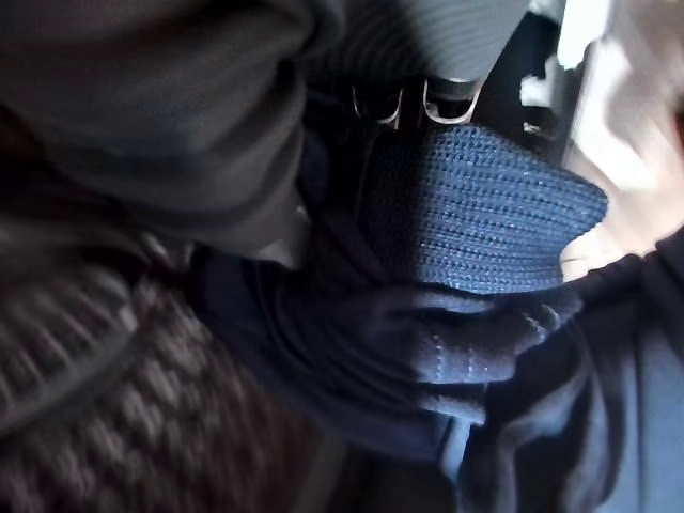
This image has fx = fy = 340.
Q1. At what distance from the camera does the spot at [143, 21] appear? Measure in cm. A rough figure will do.
A1. 4 centimetres

Q2. Say the depth of the spot at [74, 145]. Measure in cm. A rough figure will do.
A2. 6 centimetres

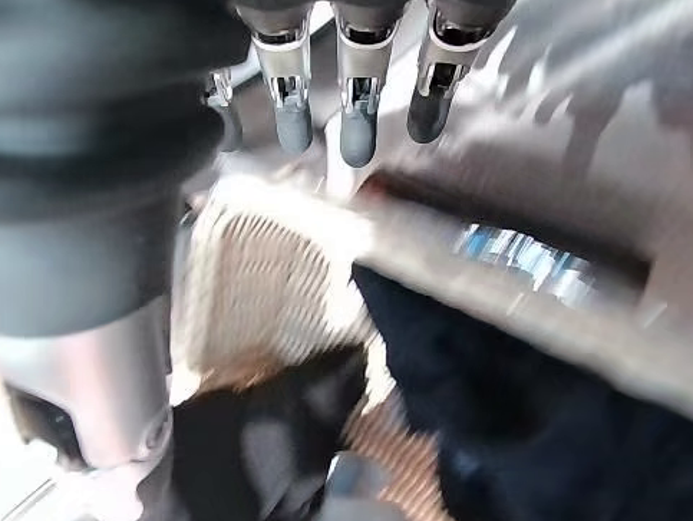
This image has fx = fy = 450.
Q3. At what distance from the camera does the spot at [93, 300] appear? Measure in cm. A rough figure will do.
A3. 5 centimetres

Q4. Say the depth of the spot at [363, 102]. Measure in cm. A rough figure will do.
A4. 15 centimetres

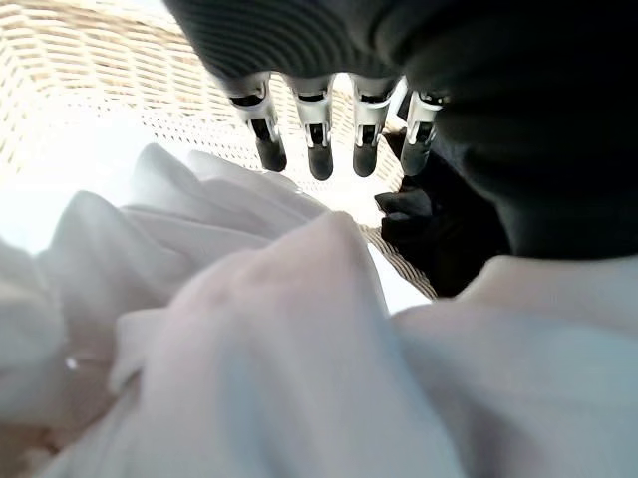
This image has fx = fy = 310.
Q5. At what distance from the camera does the spot at [597, 399] appear? Measure in cm. A rough figure will do.
A5. 6 centimetres

Q6. Say the depth of the spot at [315, 250]. Measure in cm. A rough figure will do.
A6. 8 centimetres

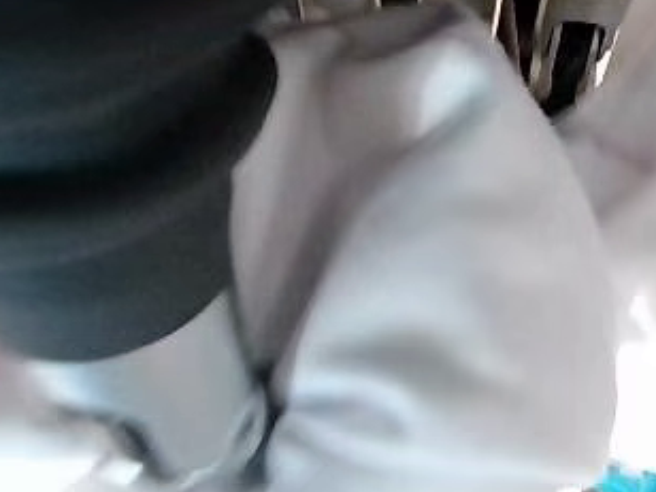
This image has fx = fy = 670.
Q7. At what distance from the camera does the spot at [9, 224] appear? Measure in cm. A rough figure will do.
A7. 7 centimetres

Q8. Say the depth of the spot at [580, 371]. Measure in cm. A rough figure will do.
A8. 9 centimetres

